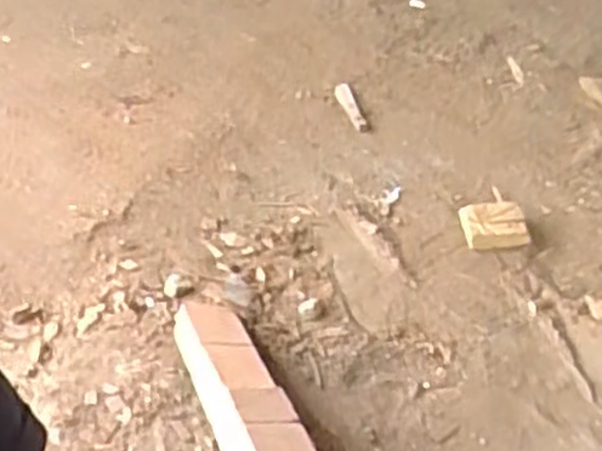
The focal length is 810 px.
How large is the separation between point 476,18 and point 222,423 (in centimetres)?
82.2

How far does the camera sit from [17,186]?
3.135ft

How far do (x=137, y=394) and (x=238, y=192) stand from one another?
12.01 inches

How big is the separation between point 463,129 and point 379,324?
1.126ft

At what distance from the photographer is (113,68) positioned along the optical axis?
113.6 centimetres

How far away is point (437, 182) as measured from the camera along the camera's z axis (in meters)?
0.94

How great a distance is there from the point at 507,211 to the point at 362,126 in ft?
0.79

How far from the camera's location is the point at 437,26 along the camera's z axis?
1.21 metres

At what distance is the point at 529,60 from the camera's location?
1100 mm

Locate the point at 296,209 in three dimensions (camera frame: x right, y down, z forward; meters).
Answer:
(-0.005, -0.019, 0.920)

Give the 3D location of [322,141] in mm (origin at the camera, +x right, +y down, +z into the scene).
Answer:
(26, -104, 995)

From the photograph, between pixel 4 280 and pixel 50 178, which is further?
pixel 50 178

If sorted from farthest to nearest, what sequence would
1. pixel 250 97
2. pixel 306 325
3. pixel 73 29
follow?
1. pixel 73 29
2. pixel 250 97
3. pixel 306 325

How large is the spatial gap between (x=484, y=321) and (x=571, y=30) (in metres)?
0.58

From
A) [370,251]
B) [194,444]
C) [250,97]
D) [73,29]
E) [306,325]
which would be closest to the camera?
[194,444]

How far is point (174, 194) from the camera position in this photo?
93.2 centimetres

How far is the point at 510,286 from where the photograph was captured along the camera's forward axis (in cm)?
81.8

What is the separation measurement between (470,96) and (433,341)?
425mm

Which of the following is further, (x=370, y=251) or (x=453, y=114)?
(x=453, y=114)

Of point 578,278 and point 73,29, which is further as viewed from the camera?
point 73,29

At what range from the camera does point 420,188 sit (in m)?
0.94

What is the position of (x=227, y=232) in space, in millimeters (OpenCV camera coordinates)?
(-81, 7, 889)

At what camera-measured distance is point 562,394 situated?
736mm
